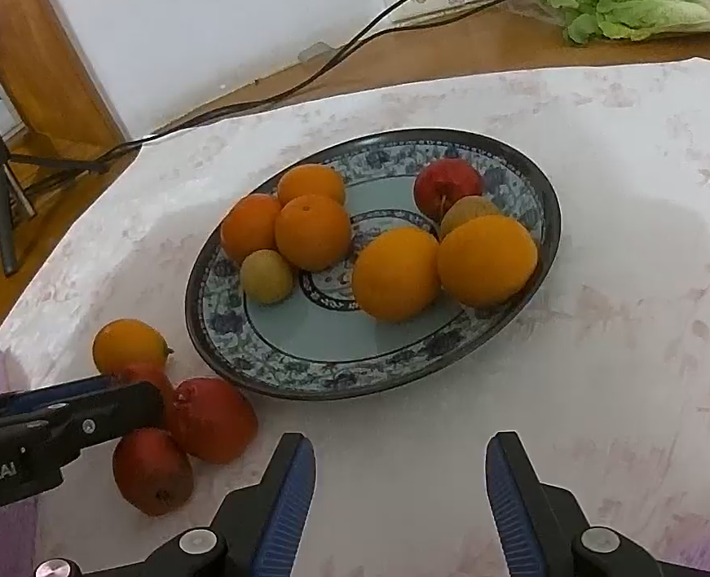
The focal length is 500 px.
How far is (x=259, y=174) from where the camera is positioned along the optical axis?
33.7cm

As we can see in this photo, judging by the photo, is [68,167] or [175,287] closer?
[175,287]

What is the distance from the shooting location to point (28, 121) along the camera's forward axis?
1.536ft

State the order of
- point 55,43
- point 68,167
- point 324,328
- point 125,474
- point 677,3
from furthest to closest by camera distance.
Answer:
point 68,167 > point 55,43 > point 677,3 > point 324,328 > point 125,474

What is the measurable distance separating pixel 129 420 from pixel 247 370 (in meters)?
0.052

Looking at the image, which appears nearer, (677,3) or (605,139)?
(605,139)

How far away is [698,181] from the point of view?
0.205 m

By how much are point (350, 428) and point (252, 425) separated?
0.037m

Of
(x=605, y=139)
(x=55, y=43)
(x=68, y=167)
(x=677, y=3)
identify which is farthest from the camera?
(x=68, y=167)

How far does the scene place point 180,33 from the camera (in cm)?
47.8

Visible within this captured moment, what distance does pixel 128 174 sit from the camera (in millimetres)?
450

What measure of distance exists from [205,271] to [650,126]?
0.855 ft

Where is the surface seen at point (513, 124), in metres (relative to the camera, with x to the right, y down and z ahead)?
(0.094, -0.102, 0.285)

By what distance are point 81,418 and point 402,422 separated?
0.377 feet

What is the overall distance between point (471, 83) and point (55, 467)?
0.353 m

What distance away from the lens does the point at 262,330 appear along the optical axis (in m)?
0.220

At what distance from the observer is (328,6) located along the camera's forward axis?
49.7 centimetres

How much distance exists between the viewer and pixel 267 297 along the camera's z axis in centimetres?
22.4

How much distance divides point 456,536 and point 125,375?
0.145m

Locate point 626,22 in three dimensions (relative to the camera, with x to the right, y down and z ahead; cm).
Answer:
(22.7, -23.6, 34.5)

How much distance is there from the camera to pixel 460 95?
1.115 ft

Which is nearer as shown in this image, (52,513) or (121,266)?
(52,513)

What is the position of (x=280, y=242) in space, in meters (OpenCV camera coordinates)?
(-0.034, -0.021, 0.226)
